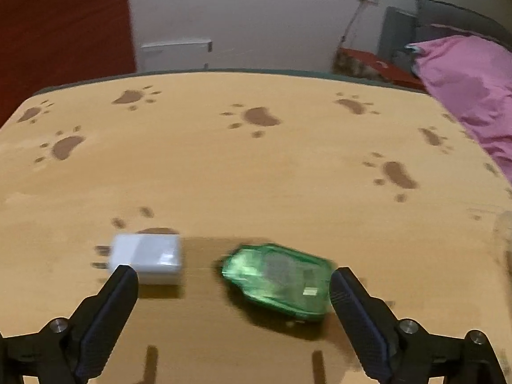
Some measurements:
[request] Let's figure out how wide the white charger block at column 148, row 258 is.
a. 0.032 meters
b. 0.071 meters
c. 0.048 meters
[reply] a.
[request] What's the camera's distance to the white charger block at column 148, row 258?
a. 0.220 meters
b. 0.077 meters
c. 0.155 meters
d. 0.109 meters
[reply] c.
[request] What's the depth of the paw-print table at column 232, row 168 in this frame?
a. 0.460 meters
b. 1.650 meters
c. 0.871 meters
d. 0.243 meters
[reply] d.
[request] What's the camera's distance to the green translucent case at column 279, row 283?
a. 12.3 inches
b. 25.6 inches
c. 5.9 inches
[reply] c.
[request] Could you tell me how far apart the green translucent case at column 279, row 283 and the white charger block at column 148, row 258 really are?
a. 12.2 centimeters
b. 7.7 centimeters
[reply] b.
